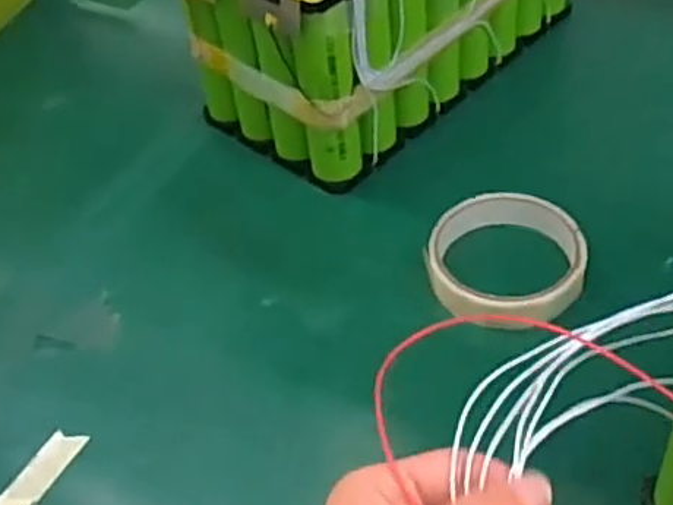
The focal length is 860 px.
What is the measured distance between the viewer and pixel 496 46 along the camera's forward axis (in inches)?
23.72

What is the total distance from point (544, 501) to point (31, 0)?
64.0 cm

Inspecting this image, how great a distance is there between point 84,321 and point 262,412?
0.425 feet

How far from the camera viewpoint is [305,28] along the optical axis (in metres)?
0.467

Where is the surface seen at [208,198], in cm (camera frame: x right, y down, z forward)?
(-8.2, -3.6, 56.8)

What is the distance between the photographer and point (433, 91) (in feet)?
1.897

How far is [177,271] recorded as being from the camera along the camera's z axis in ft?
1.750

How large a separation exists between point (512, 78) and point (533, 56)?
27mm

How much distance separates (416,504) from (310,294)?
216mm

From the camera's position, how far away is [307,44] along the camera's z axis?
0.474 m

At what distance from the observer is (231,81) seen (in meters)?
0.557

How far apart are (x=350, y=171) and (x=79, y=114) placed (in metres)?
0.231

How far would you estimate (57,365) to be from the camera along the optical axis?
48.9 centimetres

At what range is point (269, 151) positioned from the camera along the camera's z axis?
584mm

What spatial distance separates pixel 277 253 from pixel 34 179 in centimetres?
19.5

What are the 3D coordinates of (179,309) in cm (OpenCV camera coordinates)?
(-9.1, 3.2, 51.3)

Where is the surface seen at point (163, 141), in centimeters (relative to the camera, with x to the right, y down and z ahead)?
(-12.1, -8.0, 61.4)

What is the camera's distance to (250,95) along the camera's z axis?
558 mm
